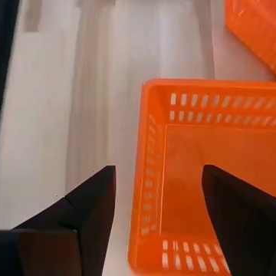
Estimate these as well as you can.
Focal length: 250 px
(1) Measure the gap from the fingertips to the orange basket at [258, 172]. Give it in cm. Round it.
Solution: Roughly 11 centimeters.
